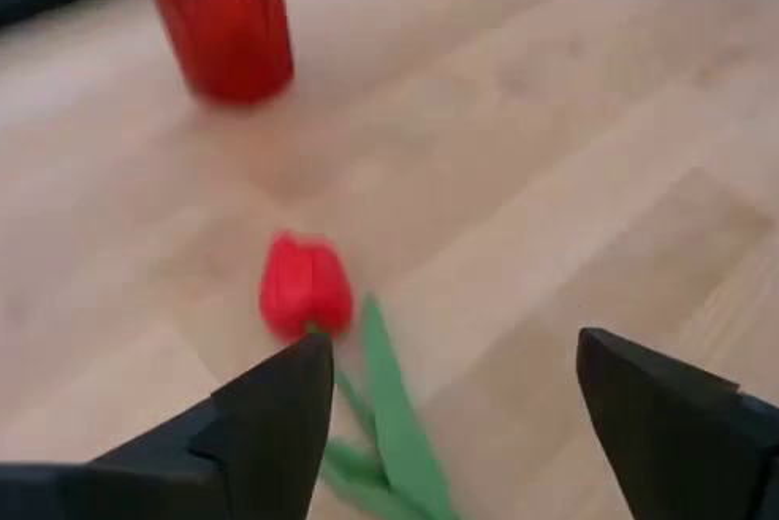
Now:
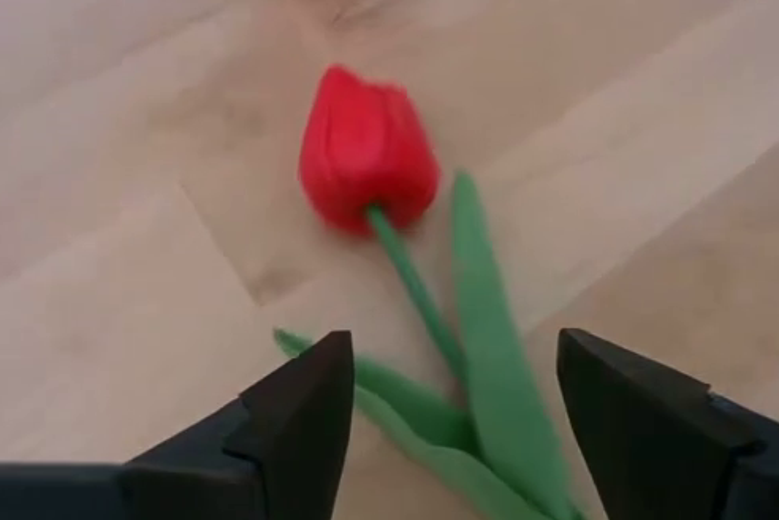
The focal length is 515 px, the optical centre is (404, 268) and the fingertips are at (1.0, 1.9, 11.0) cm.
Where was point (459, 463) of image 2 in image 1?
[373, 494]
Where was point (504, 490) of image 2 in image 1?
[403, 510]
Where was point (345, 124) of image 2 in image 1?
[287, 273]
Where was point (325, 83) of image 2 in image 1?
[274, 245]
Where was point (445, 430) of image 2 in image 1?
[363, 473]
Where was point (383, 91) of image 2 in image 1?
[313, 249]
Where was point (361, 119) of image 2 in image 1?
[298, 269]
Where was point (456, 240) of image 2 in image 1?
[368, 341]
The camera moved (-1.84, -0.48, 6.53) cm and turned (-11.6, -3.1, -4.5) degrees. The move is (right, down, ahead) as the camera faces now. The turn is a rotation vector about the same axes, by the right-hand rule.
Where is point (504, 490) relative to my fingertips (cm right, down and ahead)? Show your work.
Match in image 1: (403, 510)
Lens distortion: small
Without the rotation = (403, 510) rotated by (11.6, 3.1, 4.5) degrees = (416, 393)
Parallax in y = 393 − 490 = -97 px
Pixels from centre = 393 − 268 = 125 px
Depth = (focal length × move down − pixels from centre × move ahead) / parallax = (515 × (-0.48) − 125 × 6.53) / (-97) = (-247.2 − 816.25) / (-97) = -1063.45 / (-97) = 11.0 cm
Right of the camera = (x − centre x) × depth / focal length = (504 − 404) × 11.0 / 515 = 2.1 cm
Down from the camera = (y − centre y) × depth / focal length = (490 − 268) × 11.0 / 515 = 4.7 cm
From the fingertips = (right, down, depth) − fingertips = (2.1, 4.7, 11.0) − (1.0, 1.9, 11.0) = (1.1, 2.8, 0.0) cm
If I closed now, would that point be between the fingertips? no
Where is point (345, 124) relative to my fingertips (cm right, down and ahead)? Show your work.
Match in image 1: (287, 273)
Lens distortion: small
Without the rotation = (287, 273) rotated by (11.6, 3.1, 4.5) degrees = (318, 160)
Parallax in y = 160 − 124 = 36 px
Pixels from centre = 160 − 268 = -108 px
Depth = (focal length × move down − pixels from centre × move ahead) / parallax = (515 × (-0.48) − (-108) × 6.53) / 36 = (-247.2 − (-705.24)) / 36 = 458.04 / 36 = 12.7 cm
Right of the camera = (x − centre x) × depth / focal length = (345 − 404) × 12.7 / 515 = -1.5 cm
Down from the camera = (y − centre y) × depth / focal length = (124 − 268) × 12.7 / 515 = -3.6 cm
From the fingertips = (right, down, depth) − fingertips = (-1.5, -3.6, 12.7) − (1.0, 1.9, 11.0) = (-2.5, -5.5, 1.7) cm
If I closed now, would that point be between the fingertips? no
